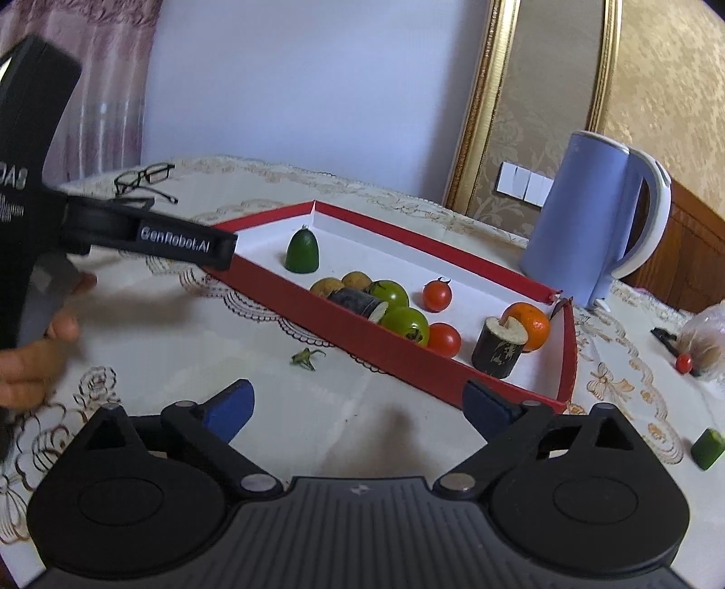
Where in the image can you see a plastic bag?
[707, 340]

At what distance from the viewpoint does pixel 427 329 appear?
215 millimetres

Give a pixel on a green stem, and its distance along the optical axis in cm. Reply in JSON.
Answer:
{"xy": [306, 358], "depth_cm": 21.0}

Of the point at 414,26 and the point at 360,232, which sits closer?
the point at 360,232

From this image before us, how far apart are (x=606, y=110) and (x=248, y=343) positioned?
3.547 feet

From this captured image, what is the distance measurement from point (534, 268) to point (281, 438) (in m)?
0.410

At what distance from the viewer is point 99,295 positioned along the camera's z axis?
8.47 inches

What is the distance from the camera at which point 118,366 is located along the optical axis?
16.5cm

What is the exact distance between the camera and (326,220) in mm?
409

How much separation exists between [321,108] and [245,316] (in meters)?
0.930

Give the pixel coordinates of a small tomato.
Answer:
[683, 362]

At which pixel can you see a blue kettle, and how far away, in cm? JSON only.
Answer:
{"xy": [589, 226], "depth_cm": 35.1}

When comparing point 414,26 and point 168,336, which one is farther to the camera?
point 414,26

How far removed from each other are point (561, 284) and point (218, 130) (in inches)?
45.01

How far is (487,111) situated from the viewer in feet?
2.501

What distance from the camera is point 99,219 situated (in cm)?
10.7

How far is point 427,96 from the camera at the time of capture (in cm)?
86.3

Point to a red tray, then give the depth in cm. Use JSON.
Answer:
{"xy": [408, 367], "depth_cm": 19.9}

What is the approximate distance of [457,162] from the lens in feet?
2.794

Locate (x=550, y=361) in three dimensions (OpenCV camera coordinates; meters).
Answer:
(0.157, 0.048, 0.243)

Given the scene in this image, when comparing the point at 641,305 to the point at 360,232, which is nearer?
the point at 360,232

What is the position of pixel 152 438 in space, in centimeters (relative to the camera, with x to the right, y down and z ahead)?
(-5.8, 3.8, 7.6)
